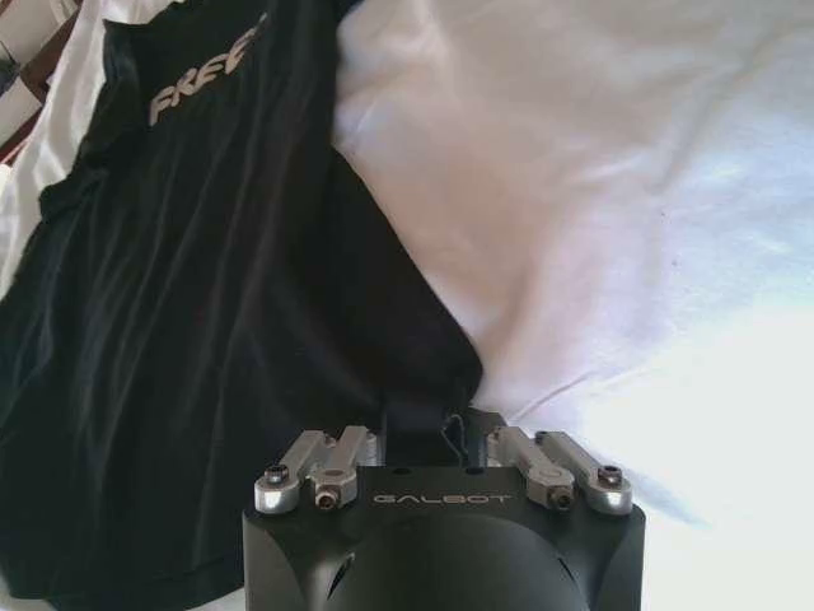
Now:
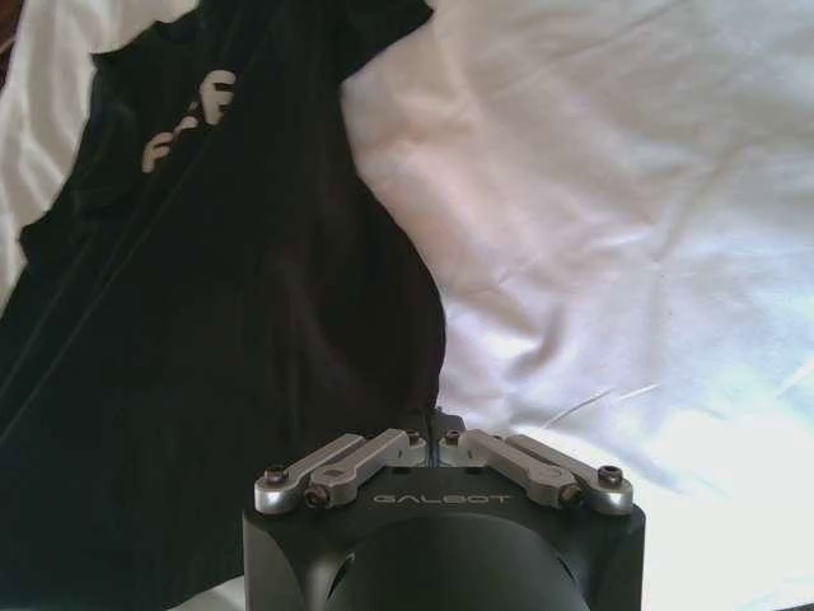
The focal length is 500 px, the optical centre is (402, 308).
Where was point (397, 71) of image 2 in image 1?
[368, 16]
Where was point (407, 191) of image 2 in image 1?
[367, 143]
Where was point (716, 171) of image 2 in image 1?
[742, 68]
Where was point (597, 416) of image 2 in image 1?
[574, 408]
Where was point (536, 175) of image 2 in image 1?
[507, 104]
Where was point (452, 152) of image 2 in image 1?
[415, 92]
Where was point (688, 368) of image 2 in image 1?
[699, 337]
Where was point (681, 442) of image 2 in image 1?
[687, 441]
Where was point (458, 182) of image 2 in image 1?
[420, 125]
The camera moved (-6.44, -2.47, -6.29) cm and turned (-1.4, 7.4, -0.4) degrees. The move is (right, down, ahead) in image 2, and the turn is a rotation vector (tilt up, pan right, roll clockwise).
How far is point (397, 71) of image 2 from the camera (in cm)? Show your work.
In image 1: (368, 16)
Lens distortion: small
Without the rotation = (368, 16) rotated by (1.4, -7.4, 0.4) degrees = (303, -6)
Parallax in x = 303 - 397 = -94 px
Pixels from centre = 303 - 402 = -99 px
Depth = (focal length × move right - pixels from centre × move ahead) / parallax = (500 × (-6.44) - (-99) × (-6.29)) / (-94) = (-3220 - 622.71) / (-94) = -3842.71 / (-94) = 40.9 cm
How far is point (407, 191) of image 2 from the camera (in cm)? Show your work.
In image 1: (367, 143)
Lens distortion: small
Without the rotation = (367, 143) rotated by (1.4, -7.4, 0.4) degrees = (302, 126)
Parallax in x = 302 - 407 = -105 px
Pixels from centre = 302 - 402 = -100 px
Depth = (focal length × move right - pixels from centre × move ahead) / parallax = (500 × (-6.44) - (-100) × (-6.29)) / (-105) = (-3220 - 629) / (-105) = -3849 / (-105) = 36.7 cm
